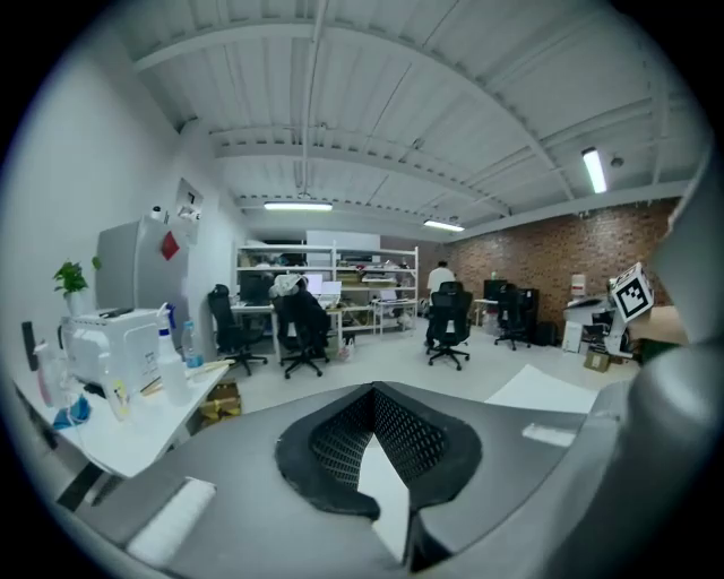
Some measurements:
How far from the camera would you say the spot at pixel 484,225 is? I need it in feet. No need to be exact. Leave out the unit.
12
How far from the camera would you say the spot at pixel 433,250 is? I need it in feet. No need to be exact. Leave out the unit.
18
How far from the camera would you say the spot at pixel 360,140 is? I need it in feet. No need to be exact. Leave out the unit.
6
How far from the camera would you say the spot at pixel 442,344 is? I need it in feet. No need to be exact. Leave out the unit.
7
How far from the camera would you say the spot at pixel 411,331 is? I need it in feet. No need to be exact. Leave out the unit.
12
How far from the camera would you say the spot at pixel 243,336 is? I need it in feet. No need to be exact. Leave out the unit.
6
